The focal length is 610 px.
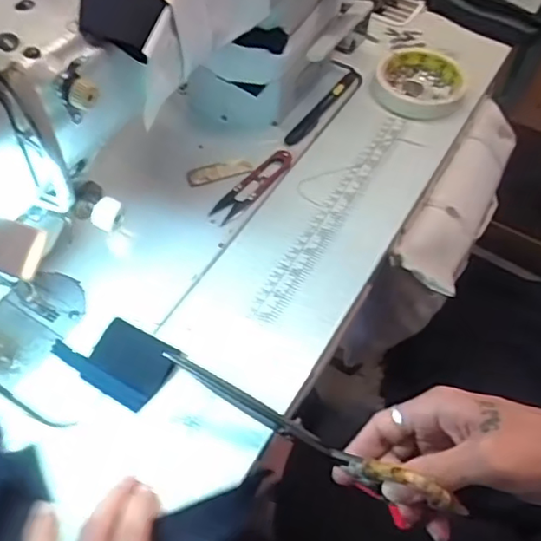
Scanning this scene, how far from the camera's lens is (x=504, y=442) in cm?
36.3

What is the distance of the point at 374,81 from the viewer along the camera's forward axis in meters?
0.635

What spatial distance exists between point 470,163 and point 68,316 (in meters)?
0.417

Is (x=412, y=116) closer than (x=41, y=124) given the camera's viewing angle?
No

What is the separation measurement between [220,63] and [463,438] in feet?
1.182

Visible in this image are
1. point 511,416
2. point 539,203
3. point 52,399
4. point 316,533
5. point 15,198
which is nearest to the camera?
point 15,198

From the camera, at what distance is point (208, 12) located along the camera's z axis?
15.72 inches

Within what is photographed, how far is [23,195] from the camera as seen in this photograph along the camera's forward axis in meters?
0.334

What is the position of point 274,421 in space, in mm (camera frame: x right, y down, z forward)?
(2, 100, 408)

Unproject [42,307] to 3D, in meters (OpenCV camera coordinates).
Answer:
(-0.177, 0.029, 0.462)

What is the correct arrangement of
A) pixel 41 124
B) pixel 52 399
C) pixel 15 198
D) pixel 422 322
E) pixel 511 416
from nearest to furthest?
pixel 41 124, pixel 15 198, pixel 511 416, pixel 52 399, pixel 422 322

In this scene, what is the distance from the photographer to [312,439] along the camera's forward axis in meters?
0.402

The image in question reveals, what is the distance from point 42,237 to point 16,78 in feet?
0.240

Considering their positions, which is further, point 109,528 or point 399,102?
point 399,102

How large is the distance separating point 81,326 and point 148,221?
108 millimetres

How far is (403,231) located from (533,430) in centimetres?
22.6

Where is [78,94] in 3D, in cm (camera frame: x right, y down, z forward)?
(-9.8, -9.0, 30.2)

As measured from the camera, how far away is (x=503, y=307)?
0.789 m

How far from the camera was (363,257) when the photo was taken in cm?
52.5

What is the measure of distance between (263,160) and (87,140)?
0.246 m

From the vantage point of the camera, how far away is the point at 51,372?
1.430ft

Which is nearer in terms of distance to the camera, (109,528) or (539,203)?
(109,528)

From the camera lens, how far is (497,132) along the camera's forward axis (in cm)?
65.7
